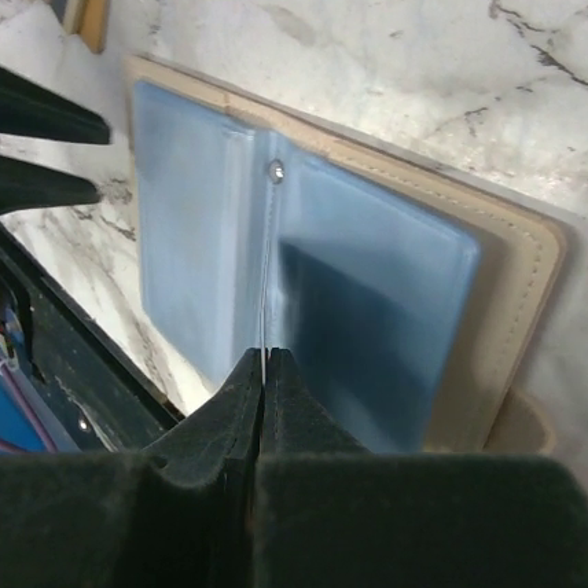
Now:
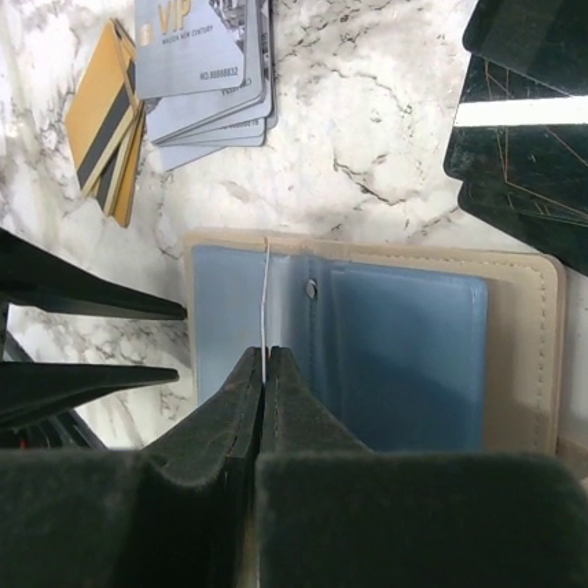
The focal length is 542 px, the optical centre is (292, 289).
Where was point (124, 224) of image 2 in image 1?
[96, 49]
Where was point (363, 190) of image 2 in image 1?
[544, 59]
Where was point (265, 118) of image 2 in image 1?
out of view
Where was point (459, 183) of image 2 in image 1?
out of view
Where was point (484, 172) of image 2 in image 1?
out of view
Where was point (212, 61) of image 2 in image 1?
out of view
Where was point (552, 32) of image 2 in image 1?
out of view
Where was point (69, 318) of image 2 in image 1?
[24, 160]
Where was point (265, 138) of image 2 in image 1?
out of view
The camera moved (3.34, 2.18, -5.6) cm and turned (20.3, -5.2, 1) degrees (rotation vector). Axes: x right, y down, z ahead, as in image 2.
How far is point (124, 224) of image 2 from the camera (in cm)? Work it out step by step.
Match in image 1: (96, 49)
Lens distortion: small
Without the rotation = (96, 49) rotated by (-20.3, 5.2, -1) degrees = (162, 261)
Disparity in x = 162 - 124 = 38 px
Pixels from centre = 162 - 292 = -130 px
Depth = (focal length * move right - pixels from centre * move ahead) / disparity = (542 * 3.34 - (-130) * (-5.6)) / 38 = (1810.28 - 728) / 38 = 1082.28 / 38 = 28.5 cm
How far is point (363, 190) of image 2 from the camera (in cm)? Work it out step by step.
Match in image 1: (544, 59)
Lens distortion: small
Without the rotation = (544, 59) rotated by (-20.3, 5.2, -1) degrees = (580, 254)
Disparity in x = 580 - 363 = 217 px
Pixels from centre = 580 - 292 = 288 px
Depth = (focal length * move right - pixels from centre * move ahead) / disparity = (542 * 3.34 - 288 * (-5.6)) / 217 = (1810.28 - (-1612.8)) / 217 = 3423.08 / 217 = 15.8 cm
